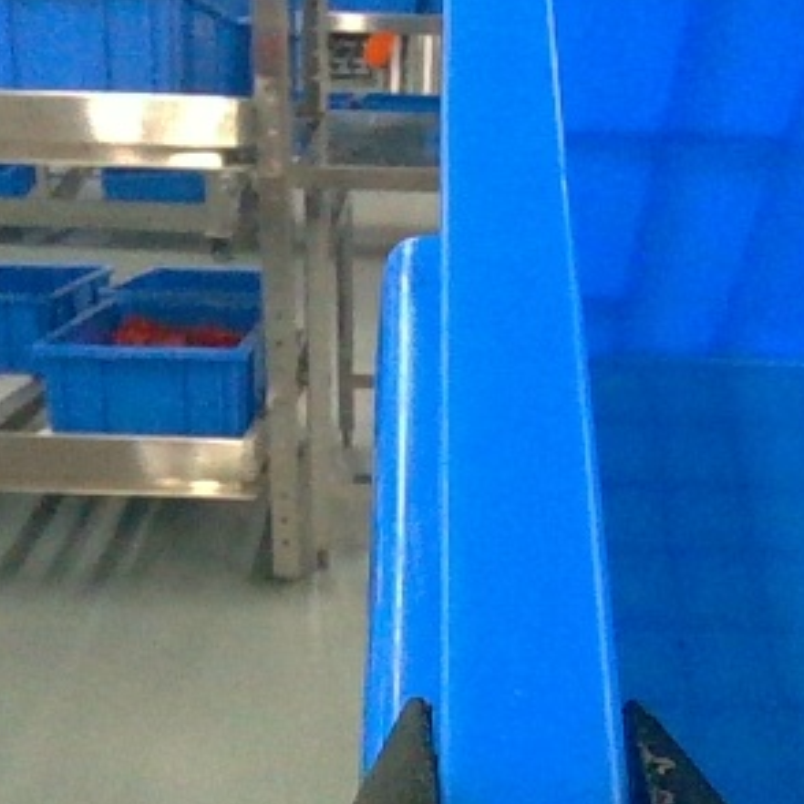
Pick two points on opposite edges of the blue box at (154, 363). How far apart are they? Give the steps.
Actual size: about 35.0 cm
Endpoints: (36, 363), (261, 363)
Size in the image = 261 - 36 = 225 px
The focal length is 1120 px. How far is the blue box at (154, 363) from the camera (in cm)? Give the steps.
Depth = focal length * actual size / size in the image = 1120 * 35.0 / 225 = 174.2 cm
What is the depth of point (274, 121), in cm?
163.9
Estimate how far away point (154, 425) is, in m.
1.790
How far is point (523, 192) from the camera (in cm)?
12.7
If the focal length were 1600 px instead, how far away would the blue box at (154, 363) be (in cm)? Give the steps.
Depth = focal length * actual size / size in the image = 1600 * 35.0 / 225 = 248.9 cm
